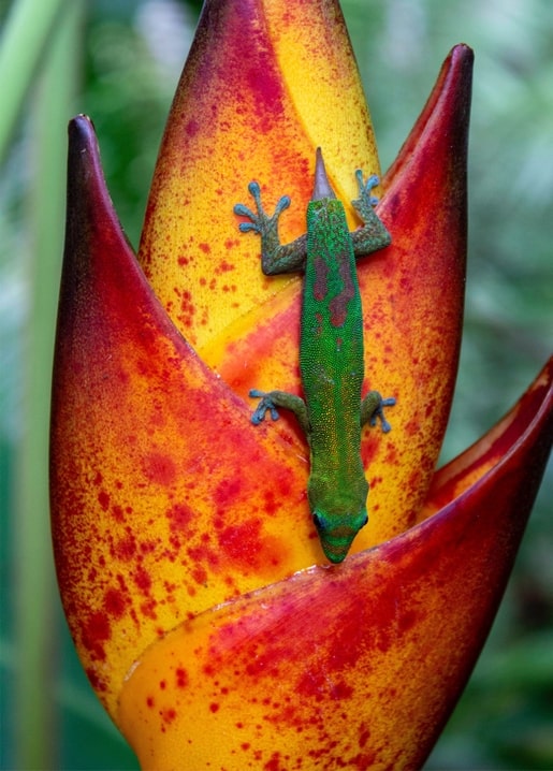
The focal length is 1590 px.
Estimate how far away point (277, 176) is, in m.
0.246
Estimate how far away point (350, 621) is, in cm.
23.8
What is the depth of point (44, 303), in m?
0.302
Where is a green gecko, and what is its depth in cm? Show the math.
Position in the image: (328, 351)
Edge pixels: (318, 148), (340, 561)
Size in pixels = sqrt((340 - 318)^2 + (561 - 148)^2) = 414 px
Real size: about 7.3 cm
Distance = focal length * real size / size in pixels = 1590 * 7.3 / 414 = 28.0 cm
